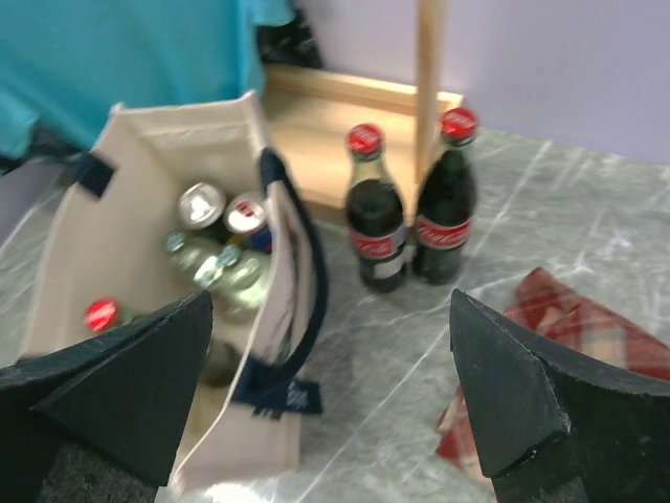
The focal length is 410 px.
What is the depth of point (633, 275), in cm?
52.1
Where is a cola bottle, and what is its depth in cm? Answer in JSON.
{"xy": [375, 220], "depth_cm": 38.6}
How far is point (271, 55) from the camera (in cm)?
69.6
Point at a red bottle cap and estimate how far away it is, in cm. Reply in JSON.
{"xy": [101, 314], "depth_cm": 32.3}
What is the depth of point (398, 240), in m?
0.43
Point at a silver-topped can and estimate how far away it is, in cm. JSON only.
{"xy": [245, 219], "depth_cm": 47.8}
